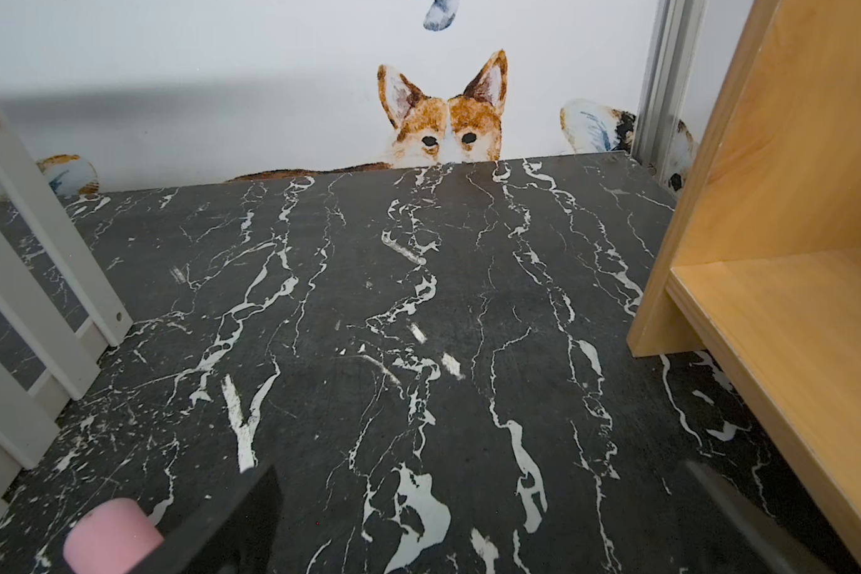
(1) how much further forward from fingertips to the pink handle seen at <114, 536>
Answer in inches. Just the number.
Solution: 1.5
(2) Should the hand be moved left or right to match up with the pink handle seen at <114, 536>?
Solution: left
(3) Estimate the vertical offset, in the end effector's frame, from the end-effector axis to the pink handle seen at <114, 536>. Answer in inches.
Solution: down 3.3
